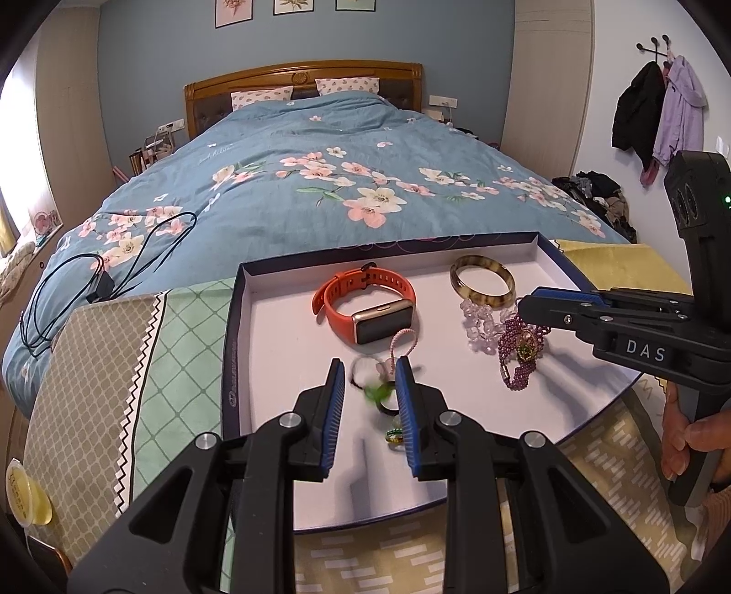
- If you measured straight from the point at (228, 110) to the point at (227, 365) with a ruler, what would you get?
Options: 3.23 m | 2.15 m | 1.43 m
- 2.15 m
- camera to the point at (227, 365) longer than camera to the point at (257, 69)?
Options: No | Yes
- No
- How far off is the point at (334, 391) from the point at (371, 68)?
Options: 1.45 m | 2.21 m
- 2.21 m
